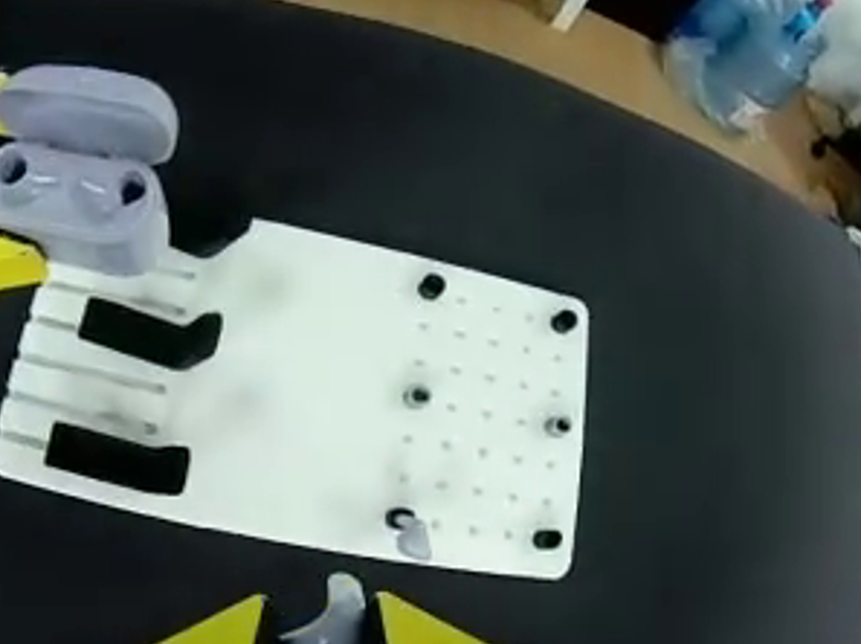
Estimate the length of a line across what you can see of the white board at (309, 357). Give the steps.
Physical size ≈ 15.7 cm
Edges: (273, 542), (333, 240)
Size in the image = √((333 − 273)² + (542 − 240)²) = 308 px
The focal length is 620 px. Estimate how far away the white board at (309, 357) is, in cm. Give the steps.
Distance = focal length × physical size ÷ size in the image = 620 × 15.7 ÷ 308 = 31.6 cm
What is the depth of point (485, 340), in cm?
32.2
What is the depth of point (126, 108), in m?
0.12
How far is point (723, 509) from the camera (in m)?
0.33
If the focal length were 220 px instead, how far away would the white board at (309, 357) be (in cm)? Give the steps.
Distance = focal length × physical size ÷ size in the image = 220 × 15.7 ÷ 308 = 11.2 cm
